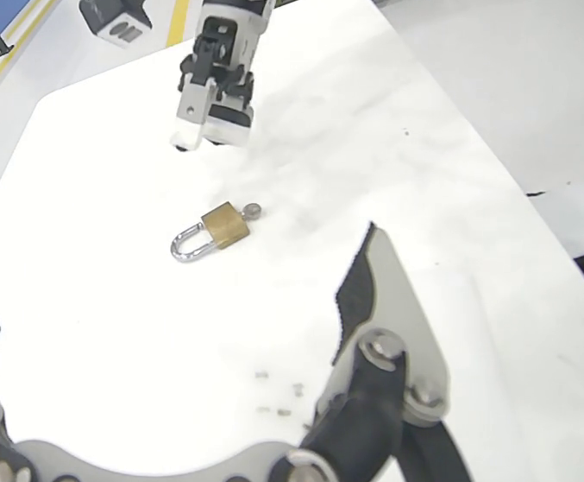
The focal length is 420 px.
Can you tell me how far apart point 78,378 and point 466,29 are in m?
1.77

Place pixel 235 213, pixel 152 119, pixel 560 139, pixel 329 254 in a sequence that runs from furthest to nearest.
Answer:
pixel 560 139 → pixel 152 119 → pixel 235 213 → pixel 329 254

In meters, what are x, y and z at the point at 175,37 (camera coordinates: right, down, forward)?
(-0.637, -1.176, 2.230)

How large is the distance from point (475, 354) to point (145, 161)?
1.260ft

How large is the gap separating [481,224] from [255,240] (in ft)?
0.57

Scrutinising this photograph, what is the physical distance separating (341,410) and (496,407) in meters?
0.23

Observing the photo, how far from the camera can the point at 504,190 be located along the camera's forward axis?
14.80 inches

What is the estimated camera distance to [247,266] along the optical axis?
368mm

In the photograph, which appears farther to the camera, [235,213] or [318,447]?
[235,213]

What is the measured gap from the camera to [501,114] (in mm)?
1345

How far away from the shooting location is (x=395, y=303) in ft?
0.35

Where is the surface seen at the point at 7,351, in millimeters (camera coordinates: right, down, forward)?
(-268, 112, 348)

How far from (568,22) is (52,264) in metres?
1.80

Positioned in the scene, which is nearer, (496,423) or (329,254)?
(496,423)

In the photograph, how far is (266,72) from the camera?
1.821 feet

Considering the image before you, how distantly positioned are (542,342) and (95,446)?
0.995ft

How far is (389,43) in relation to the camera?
21.11 inches

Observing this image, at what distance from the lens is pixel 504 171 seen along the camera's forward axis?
387mm

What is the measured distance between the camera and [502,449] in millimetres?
264

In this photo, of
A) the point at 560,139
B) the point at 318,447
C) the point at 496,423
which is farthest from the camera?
the point at 560,139

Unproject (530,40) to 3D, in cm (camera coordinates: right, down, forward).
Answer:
(77.2, -65.8, 153.0)

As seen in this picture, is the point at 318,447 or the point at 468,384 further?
the point at 468,384

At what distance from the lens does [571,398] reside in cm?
27.7
